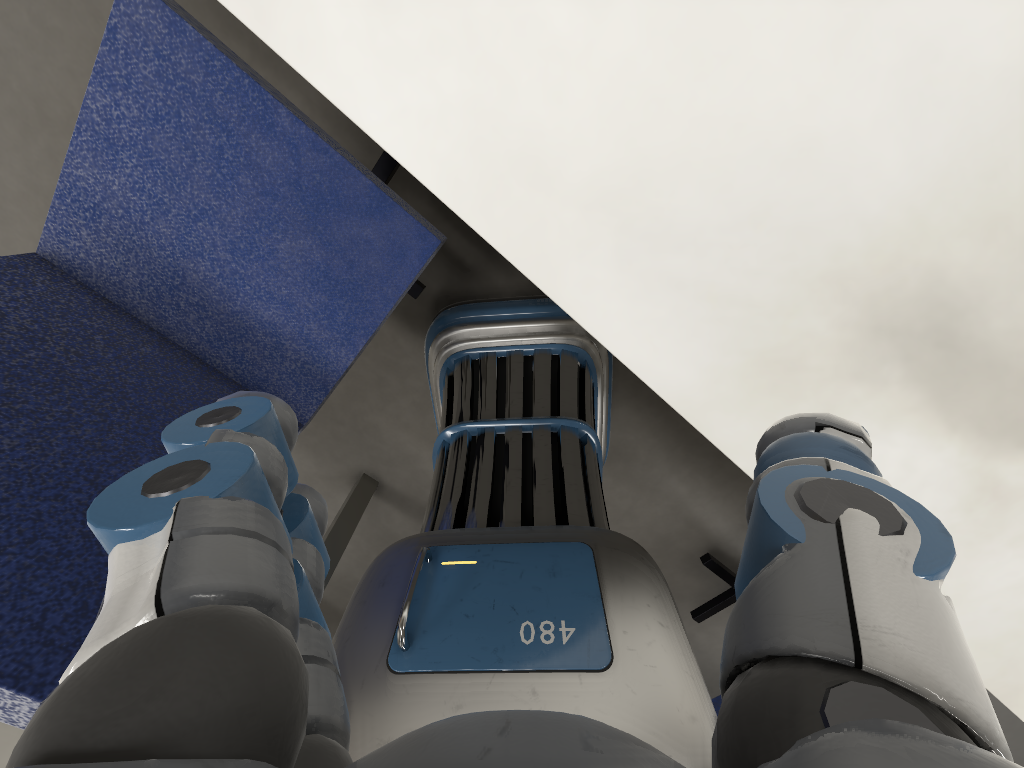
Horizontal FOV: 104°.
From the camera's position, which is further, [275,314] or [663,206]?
[275,314]

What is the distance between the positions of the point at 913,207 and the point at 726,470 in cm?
117.0

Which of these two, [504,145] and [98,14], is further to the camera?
[98,14]

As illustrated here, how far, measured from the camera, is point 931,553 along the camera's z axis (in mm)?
60

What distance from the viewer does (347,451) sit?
4.284 ft

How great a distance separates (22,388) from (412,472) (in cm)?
95.2

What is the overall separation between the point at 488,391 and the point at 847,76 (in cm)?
62.7

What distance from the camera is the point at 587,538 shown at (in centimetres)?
43.3

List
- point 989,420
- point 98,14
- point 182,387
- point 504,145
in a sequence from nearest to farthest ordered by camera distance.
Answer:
point 504,145
point 989,420
point 182,387
point 98,14

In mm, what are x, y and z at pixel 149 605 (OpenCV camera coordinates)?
(-42, 25, 46)

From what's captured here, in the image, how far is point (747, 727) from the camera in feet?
0.154

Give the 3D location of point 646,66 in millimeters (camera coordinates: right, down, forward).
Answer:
(82, -194, 245)

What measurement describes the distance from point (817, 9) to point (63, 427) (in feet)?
2.520

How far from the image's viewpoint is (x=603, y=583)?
379 millimetres

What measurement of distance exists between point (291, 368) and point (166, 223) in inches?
9.90

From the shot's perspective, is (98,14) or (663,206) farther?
(98,14)

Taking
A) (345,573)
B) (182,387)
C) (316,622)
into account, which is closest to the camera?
(316,622)

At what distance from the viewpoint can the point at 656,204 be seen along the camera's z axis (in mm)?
277

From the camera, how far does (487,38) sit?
0.792 ft

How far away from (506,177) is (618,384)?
37.92 inches

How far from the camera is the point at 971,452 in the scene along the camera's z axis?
1.164 ft

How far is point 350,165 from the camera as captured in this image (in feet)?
1.713

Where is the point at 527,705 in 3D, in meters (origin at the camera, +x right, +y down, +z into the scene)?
(0.011, 0.234, 0.292)
